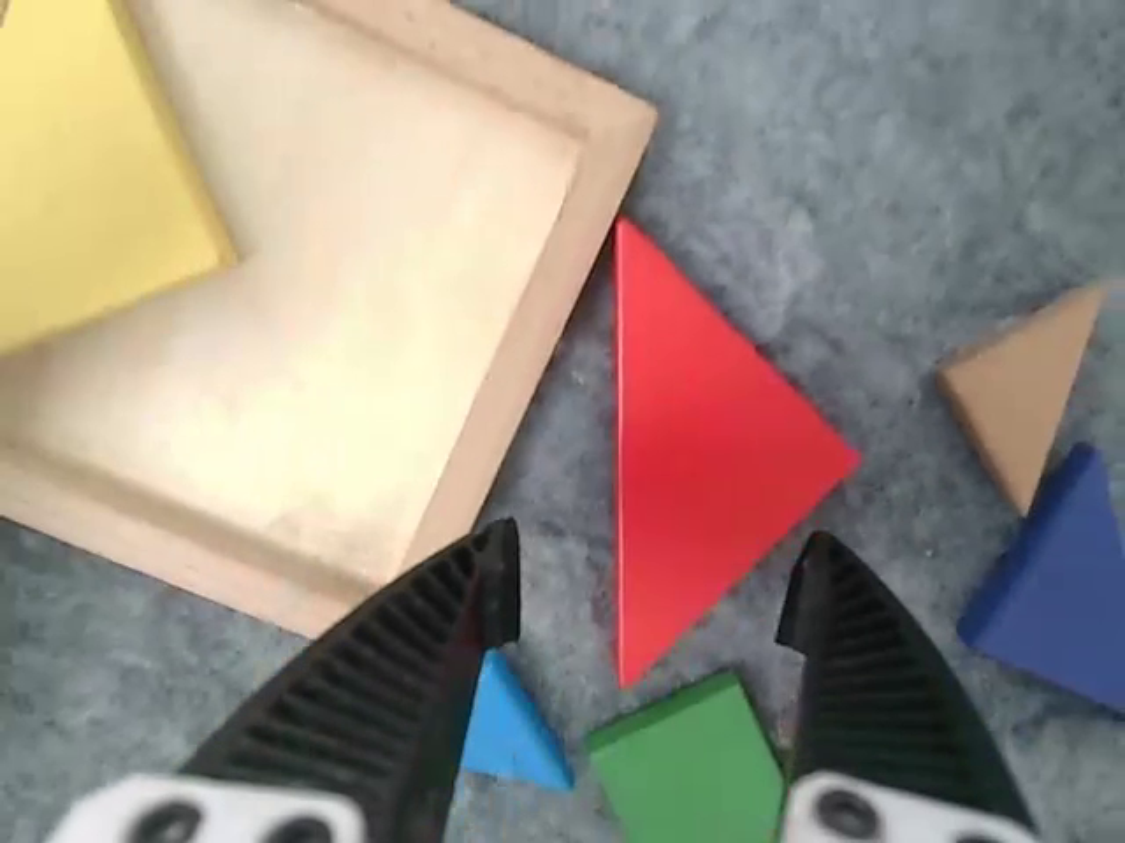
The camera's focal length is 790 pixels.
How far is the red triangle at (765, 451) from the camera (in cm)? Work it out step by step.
Real span ≈ 4.7 cm
Edge pixels: (617, 452), (852, 451)
Apparent span = √((852 − 617)² + (452 − 451)²) = 235 px
Depth = focal length × real span ÷ apparent span = 790 × 4.7 ÷ 235 = 15.8 cm
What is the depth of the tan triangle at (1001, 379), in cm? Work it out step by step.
Real span ≈ 2.4 cm
Edge pixels: (947, 360), (1066, 402)
Apparent span = √((1066 − 947)² + (402 − 360)²) = 126 px
Depth = focal length × real span ÷ apparent span = 790 × 2.4 ÷ 126 = 15.0 cm
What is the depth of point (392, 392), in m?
0.163
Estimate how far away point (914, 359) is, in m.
0.164
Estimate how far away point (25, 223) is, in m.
0.153
